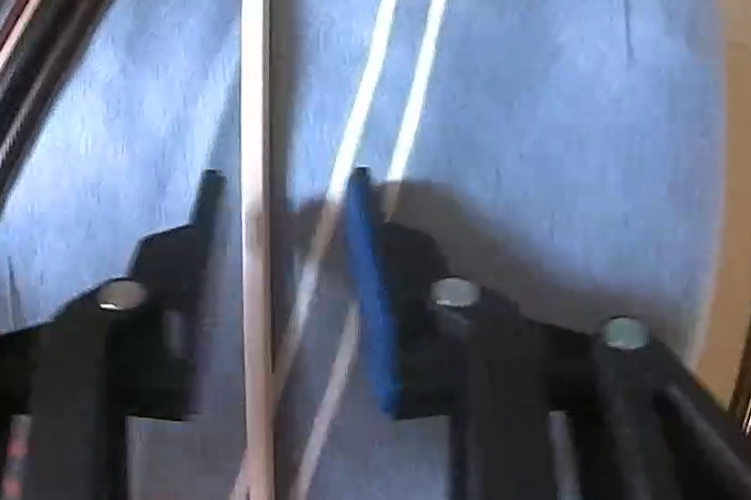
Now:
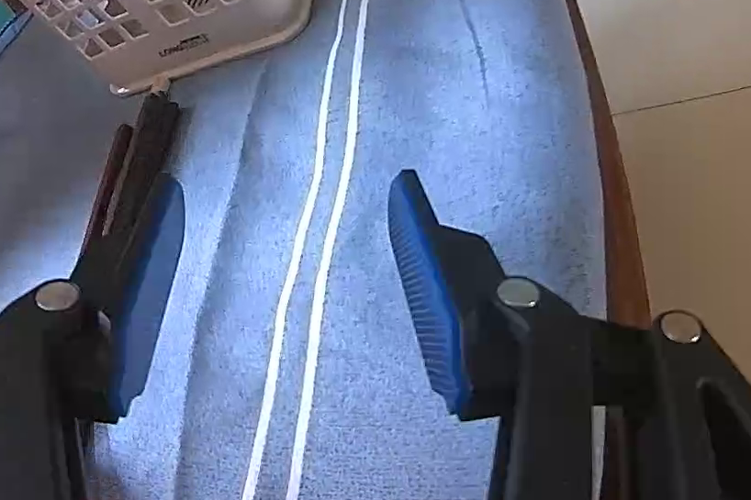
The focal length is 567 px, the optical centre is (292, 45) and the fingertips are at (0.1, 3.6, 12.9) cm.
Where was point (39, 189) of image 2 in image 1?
out of view
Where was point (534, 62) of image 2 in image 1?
[690, 32]
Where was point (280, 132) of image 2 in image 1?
out of view
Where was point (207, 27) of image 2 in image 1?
out of view
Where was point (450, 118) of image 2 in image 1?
[574, 53]
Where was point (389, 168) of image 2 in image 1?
[482, 88]
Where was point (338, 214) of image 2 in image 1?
[410, 130]
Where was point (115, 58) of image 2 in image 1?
out of view
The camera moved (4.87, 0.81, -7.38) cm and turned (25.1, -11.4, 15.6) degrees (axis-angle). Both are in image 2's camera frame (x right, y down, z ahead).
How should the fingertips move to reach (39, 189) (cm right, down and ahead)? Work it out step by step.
Same point in image 1: out of view, so can't triangulate
Depth by eye ≈ 29.3 cm
Right of the camera ≈ -14.4 cm
Down from the camera ≈ 8.2 cm
From the fingertips = (right, down, depth) − fingertips = (-14.4, 8.2, 29.3) − (0.1, 3.6, 12.9) = (-14.5, 4.6, 16.4) cm
Between the fingers? no
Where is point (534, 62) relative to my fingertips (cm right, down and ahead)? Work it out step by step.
Same point in image 1: (690, 32)
Lens distortion: too large to triangulate
Depth by eye ≈ 17.2 cm
Right of the camera ≈ 7.9 cm
Down from the camera ≈ 0.6 cm
From the fingertips = (right, down, depth) − fingertips = (7.9, 0.6, 17.2) − (0.1, 3.6, 12.9) = (7.8, -3.0, 4.3) cm
Between the fingers? no
